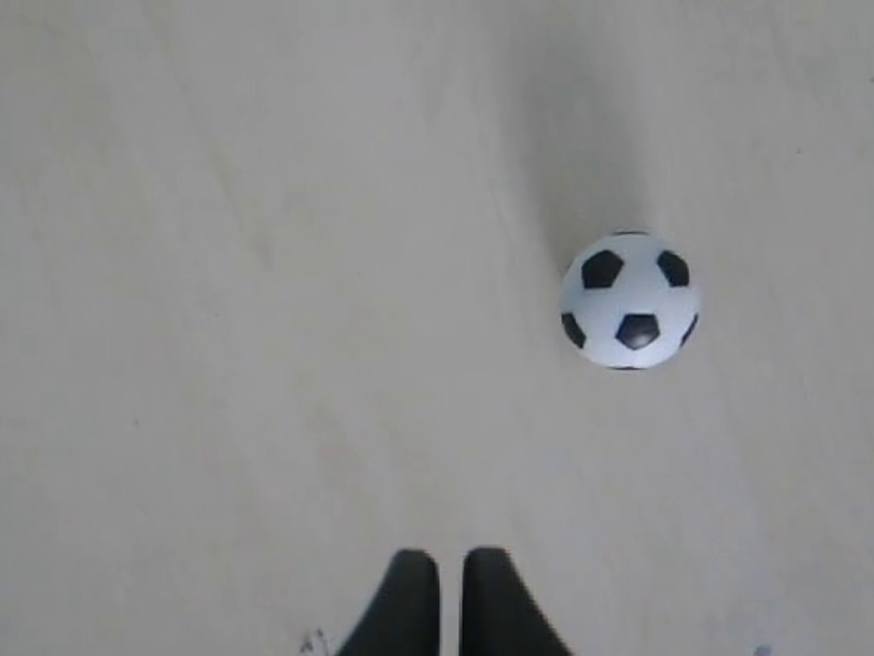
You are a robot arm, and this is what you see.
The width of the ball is 35 mm.
